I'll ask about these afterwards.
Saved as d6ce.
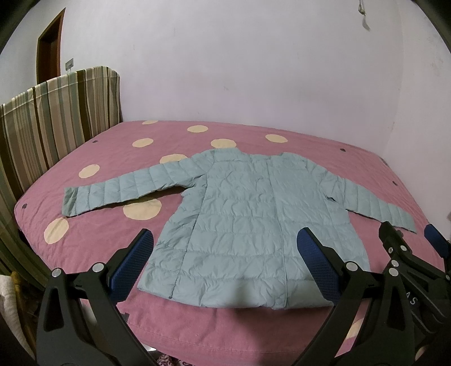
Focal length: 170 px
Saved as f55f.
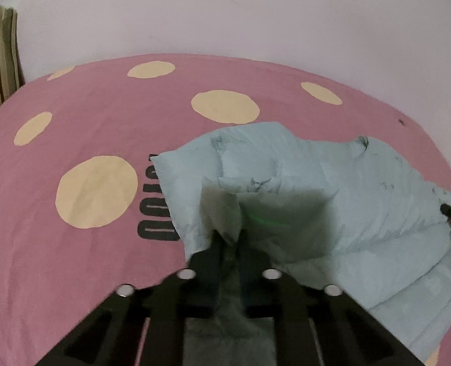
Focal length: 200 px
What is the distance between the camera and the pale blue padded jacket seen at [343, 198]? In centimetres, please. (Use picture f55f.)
19.4 centimetres, roughly.

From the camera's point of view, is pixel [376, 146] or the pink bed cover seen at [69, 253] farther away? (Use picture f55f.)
My answer is pixel [376, 146].

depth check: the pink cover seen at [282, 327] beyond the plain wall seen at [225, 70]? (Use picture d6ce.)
No.

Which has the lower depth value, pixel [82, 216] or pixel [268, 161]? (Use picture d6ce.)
Pixel [82, 216], by the look of it.

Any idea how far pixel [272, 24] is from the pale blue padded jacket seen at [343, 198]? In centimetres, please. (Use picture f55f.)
50.3 centimetres or so.

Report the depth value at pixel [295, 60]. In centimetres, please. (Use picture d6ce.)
It's roughly 71.0 centimetres from the lens.

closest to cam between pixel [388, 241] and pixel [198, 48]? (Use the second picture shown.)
Pixel [388, 241] is in front.

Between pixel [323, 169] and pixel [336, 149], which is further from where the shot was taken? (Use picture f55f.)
Pixel [336, 149].

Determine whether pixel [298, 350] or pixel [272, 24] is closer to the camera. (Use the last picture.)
Pixel [298, 350], by the look of it.

